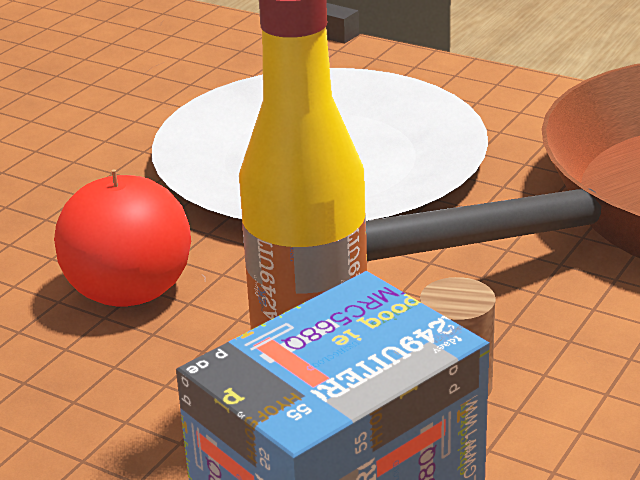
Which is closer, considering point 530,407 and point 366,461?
point 366,461

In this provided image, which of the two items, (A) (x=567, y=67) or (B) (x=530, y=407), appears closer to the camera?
(B) (x=530, y=407)

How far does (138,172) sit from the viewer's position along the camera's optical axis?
3.133ft

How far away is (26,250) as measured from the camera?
87.4cm

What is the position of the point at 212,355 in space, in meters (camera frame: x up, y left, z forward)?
(-0.042, 0.039, 0.503)

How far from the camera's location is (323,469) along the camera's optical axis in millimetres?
468

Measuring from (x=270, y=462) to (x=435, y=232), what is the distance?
31.2 cm

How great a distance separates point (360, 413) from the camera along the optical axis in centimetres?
47.1

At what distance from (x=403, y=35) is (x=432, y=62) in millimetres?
1466

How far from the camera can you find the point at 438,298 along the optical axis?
71.1cm

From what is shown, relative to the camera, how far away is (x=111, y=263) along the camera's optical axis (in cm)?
77.3

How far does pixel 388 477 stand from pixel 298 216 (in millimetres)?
176

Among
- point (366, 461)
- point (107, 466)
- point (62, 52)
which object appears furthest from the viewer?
point (62, 52)

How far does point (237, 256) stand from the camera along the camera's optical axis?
858mm

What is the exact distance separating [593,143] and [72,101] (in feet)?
1.29

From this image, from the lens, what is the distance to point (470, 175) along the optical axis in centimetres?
89.7

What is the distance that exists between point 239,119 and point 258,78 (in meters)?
0.05

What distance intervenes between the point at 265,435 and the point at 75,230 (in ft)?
1.12

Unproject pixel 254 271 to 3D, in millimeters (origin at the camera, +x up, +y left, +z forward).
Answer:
(-15, 32, 670)

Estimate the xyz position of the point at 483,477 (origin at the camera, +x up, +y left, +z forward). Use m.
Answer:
(-0.092, -0.063, 0.537)

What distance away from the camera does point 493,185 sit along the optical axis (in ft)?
3.02

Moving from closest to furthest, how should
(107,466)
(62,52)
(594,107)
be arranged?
(107,466), (594,107), (62,52)

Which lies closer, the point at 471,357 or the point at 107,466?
the point at 471,357
